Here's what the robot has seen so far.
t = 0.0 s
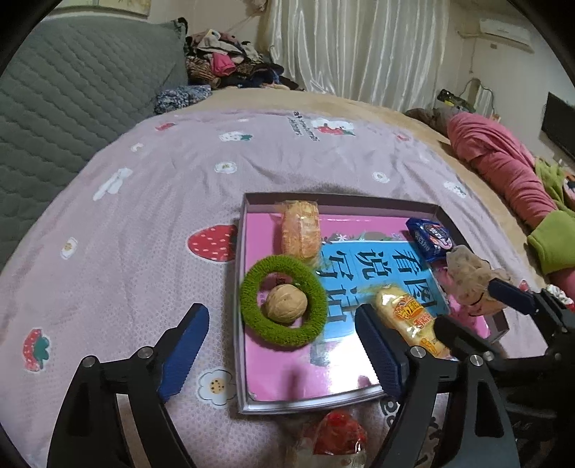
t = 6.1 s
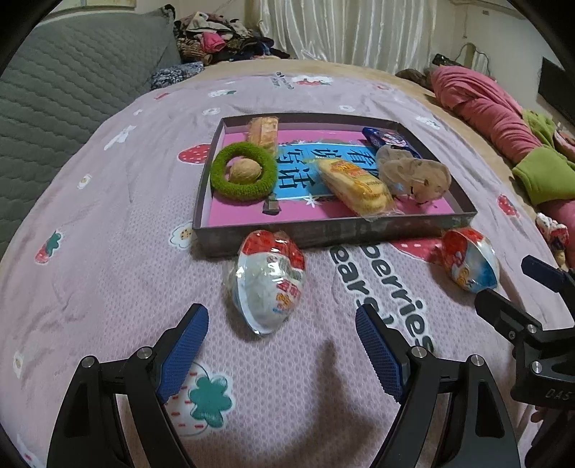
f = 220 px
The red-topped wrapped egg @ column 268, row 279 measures 45 mm across.
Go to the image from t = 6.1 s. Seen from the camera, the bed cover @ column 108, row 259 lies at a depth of 170 mm.
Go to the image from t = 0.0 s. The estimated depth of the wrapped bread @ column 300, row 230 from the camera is 225 mm.
